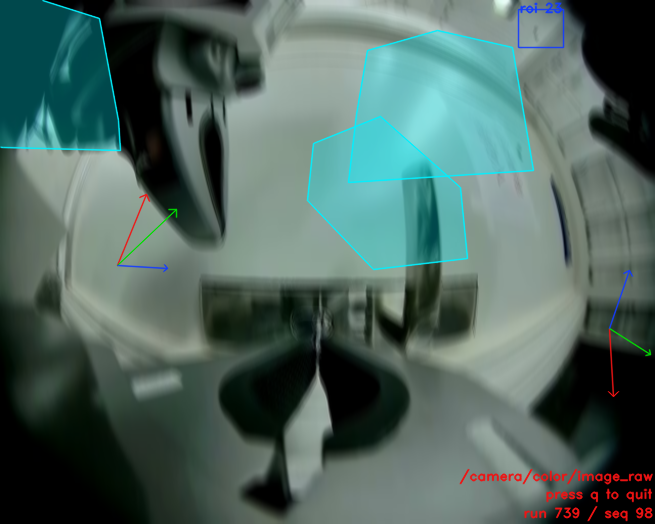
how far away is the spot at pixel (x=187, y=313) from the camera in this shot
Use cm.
13.9
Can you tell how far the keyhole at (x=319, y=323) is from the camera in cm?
13.2
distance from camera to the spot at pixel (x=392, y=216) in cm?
15.7
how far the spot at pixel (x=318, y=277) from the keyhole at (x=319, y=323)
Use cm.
4.3
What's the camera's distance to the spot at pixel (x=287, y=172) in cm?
15.7
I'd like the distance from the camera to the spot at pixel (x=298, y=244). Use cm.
15.2
